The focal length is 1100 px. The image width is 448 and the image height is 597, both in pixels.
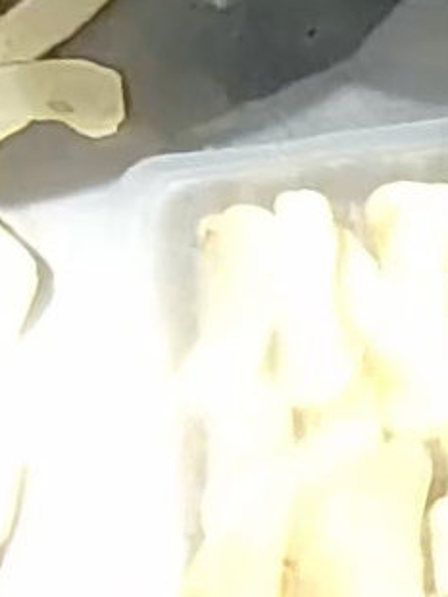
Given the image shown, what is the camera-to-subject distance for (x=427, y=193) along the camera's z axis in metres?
0.307

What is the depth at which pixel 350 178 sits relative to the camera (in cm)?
31.3

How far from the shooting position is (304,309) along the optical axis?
0.306 metres

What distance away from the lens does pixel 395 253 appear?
1.003 ft

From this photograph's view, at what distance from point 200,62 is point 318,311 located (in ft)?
0.301

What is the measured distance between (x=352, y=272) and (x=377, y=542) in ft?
0.237

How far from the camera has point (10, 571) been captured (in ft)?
0.991

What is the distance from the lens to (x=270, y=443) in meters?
0.294

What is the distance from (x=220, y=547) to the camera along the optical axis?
0.281m

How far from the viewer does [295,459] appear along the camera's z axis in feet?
0.955

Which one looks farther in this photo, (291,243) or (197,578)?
(291,243)

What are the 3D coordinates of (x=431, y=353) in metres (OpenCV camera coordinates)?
(0.056, 0.015, 0.299)

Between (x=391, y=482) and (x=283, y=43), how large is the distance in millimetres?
139

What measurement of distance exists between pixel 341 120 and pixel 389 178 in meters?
0.027

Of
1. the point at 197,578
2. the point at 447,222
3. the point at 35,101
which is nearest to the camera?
the point at 197,578

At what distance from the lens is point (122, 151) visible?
0.331m

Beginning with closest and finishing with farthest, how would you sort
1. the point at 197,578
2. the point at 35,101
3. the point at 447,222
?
1. the point at 197,578
2. the point at 447,222
3. the point at 35,101

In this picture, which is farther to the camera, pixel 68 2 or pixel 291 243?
pixel 68 2

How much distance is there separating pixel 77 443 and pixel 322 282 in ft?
0.268

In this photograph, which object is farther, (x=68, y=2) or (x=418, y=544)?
(x=68, y=2)

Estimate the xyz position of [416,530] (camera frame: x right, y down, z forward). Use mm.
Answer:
(48, 57, 281)

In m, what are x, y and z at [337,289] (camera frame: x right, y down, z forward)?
(0.031, -0.003, 0.306)

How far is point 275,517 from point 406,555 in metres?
0.033
